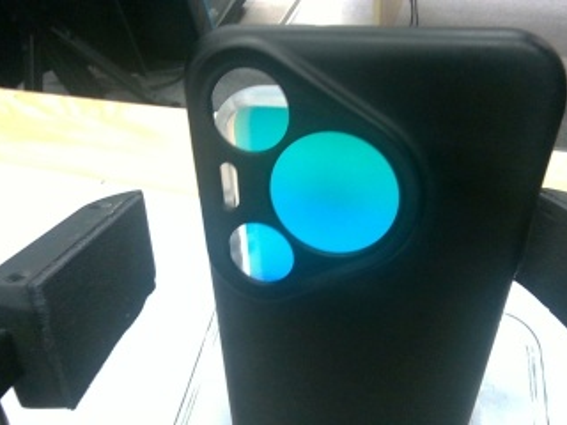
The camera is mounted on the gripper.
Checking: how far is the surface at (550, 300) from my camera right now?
approx. 7.8 cm

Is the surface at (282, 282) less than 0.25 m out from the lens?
yes

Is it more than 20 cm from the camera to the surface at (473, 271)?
no

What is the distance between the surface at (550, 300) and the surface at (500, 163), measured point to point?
approx. 3.1 cm

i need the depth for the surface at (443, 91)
approx. 7.8 cm

